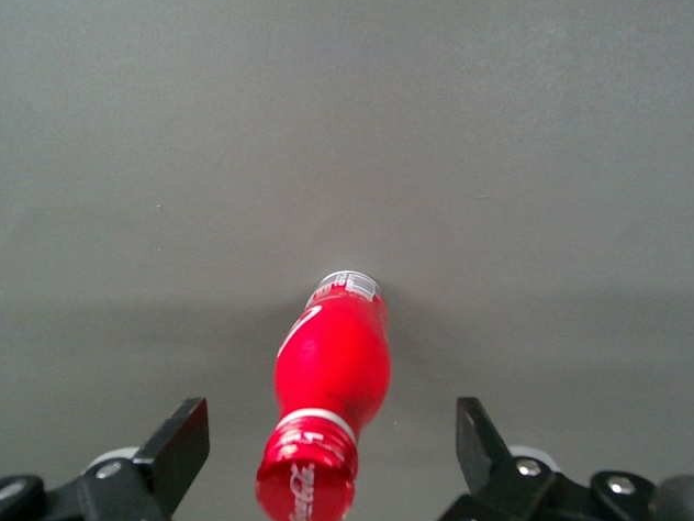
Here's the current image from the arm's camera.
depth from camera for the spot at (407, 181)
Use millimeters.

285

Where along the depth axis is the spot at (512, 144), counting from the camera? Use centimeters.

27.8

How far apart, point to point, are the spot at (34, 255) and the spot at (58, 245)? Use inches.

0.8

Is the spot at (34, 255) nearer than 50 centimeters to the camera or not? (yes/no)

Yes

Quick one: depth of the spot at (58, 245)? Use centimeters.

30.1

